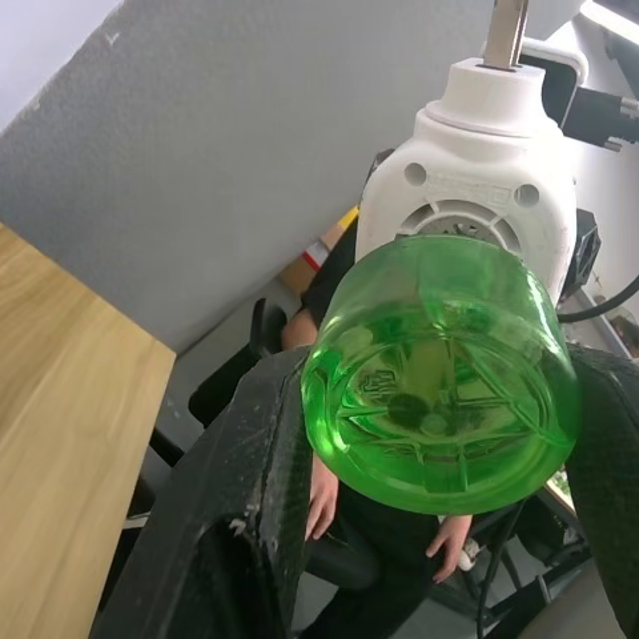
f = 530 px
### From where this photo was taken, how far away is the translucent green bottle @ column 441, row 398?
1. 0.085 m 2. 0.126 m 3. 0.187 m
1

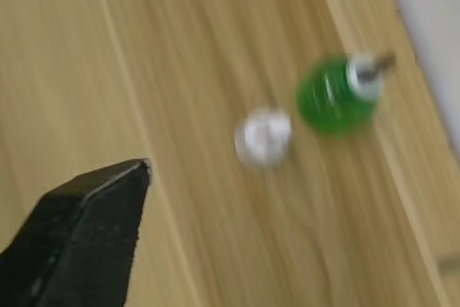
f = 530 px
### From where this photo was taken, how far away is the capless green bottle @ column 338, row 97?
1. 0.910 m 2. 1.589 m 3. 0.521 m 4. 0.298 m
4

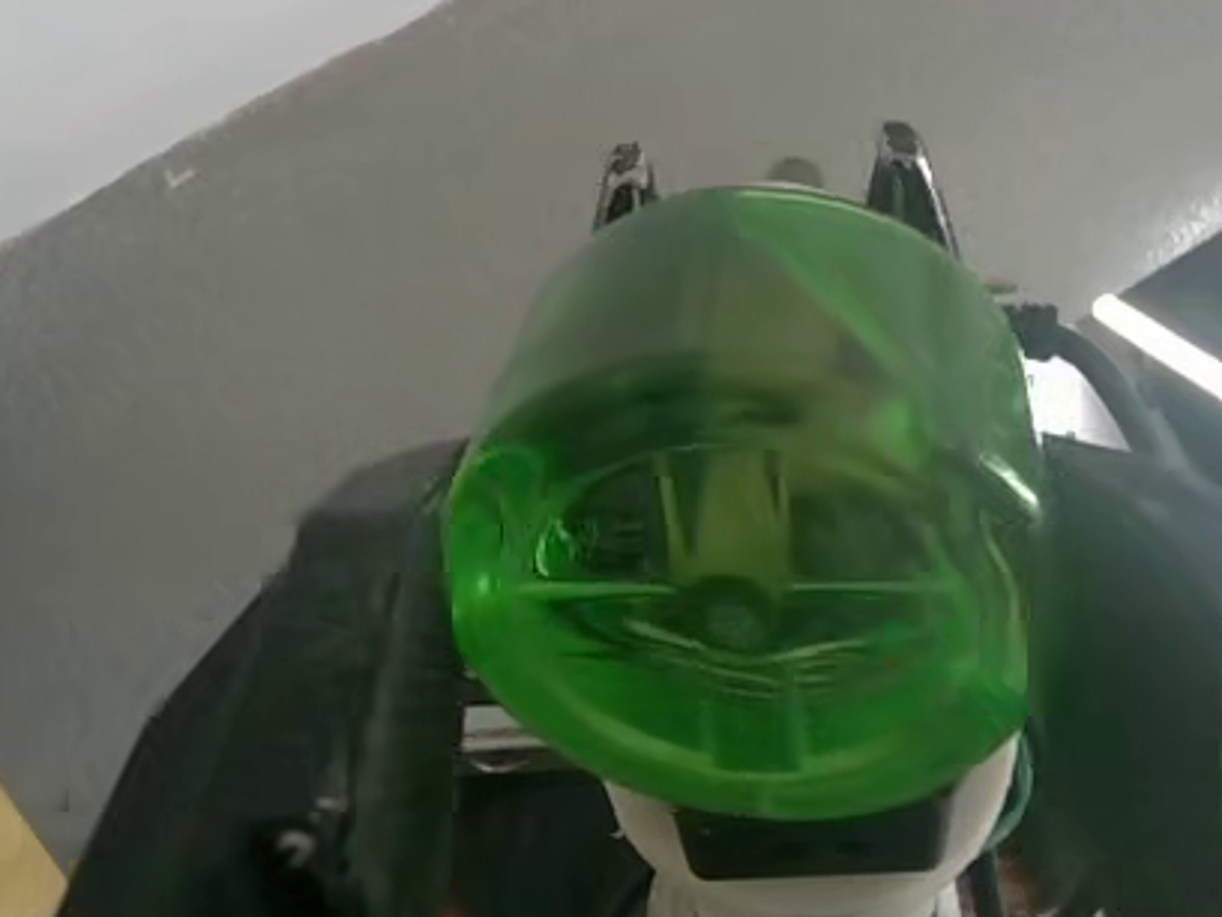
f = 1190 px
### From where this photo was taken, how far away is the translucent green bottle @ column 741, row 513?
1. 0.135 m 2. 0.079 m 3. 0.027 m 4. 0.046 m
2

